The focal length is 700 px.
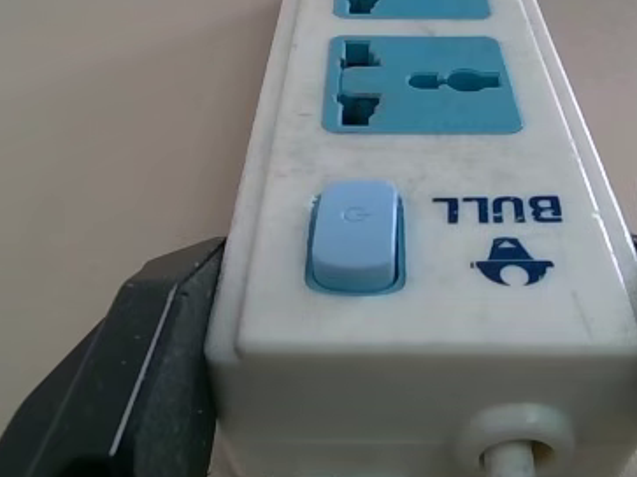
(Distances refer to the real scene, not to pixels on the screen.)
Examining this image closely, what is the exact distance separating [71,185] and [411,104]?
0.08 meters

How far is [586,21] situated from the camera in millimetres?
206

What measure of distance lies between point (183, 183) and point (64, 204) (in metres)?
0.03

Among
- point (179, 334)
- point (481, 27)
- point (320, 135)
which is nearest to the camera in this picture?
point (179, 334)

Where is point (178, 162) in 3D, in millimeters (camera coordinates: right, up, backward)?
(-32, 18, -159)

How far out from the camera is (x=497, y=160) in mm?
103

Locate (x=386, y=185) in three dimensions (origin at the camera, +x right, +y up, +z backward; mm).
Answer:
(9, 7, -95)

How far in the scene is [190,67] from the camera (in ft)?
0.62

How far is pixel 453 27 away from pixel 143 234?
0.07 m

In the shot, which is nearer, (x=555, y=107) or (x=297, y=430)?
(x=297, y=430)

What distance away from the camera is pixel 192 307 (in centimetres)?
8.2

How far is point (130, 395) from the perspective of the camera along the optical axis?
0.216 feet

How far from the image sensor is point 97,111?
17.5 cm

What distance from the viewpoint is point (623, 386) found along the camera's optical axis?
80 mm

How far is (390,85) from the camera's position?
12.1 centimetres

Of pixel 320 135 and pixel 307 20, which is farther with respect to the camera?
pixel 307 20

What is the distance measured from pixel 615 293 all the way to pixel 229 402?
0.162ft

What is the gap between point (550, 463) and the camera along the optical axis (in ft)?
0.29

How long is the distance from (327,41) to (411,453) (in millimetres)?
80

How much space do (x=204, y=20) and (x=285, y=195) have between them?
128 mm

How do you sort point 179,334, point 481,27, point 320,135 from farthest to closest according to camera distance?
point 481,27
point 320,135
point 179,334

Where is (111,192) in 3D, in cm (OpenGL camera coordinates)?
(-4.5, 1.0, -15.2)

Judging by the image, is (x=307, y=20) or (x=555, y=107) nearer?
(x=555, y=107)
